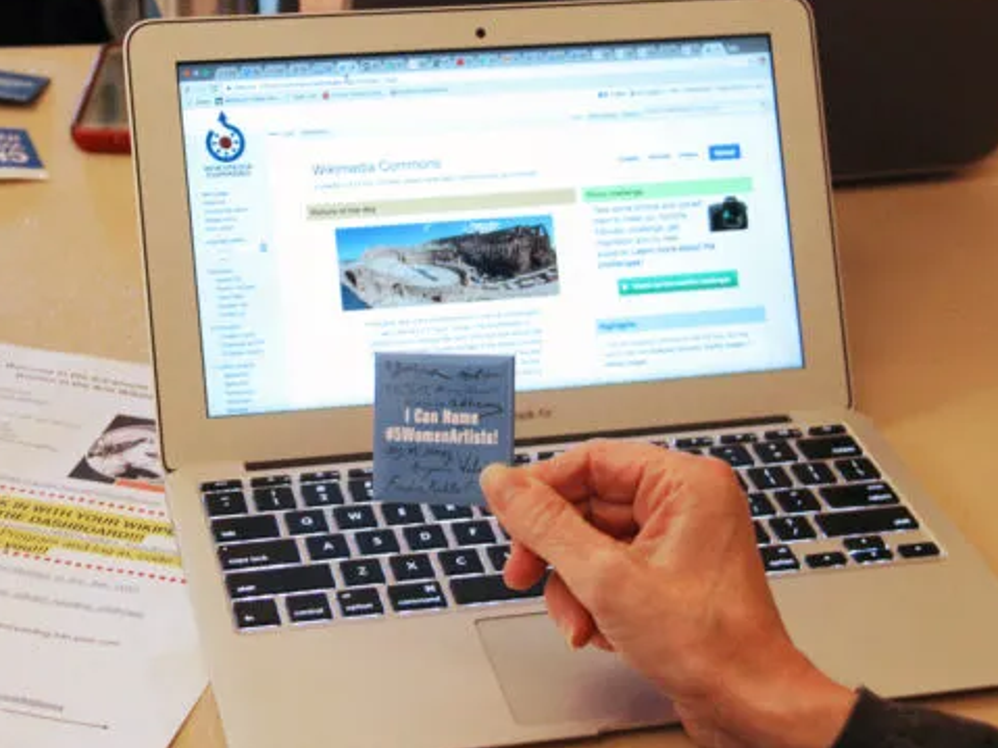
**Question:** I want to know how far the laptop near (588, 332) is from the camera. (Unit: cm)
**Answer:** 89.6

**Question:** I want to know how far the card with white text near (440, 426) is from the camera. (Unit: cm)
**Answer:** 80.0

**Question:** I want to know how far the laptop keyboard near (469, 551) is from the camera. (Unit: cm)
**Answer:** 81.8

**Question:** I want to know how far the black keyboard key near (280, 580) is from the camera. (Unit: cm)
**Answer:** 80.2

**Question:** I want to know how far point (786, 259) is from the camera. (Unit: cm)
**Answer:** 91.6

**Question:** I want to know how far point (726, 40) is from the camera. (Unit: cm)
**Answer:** 92.2

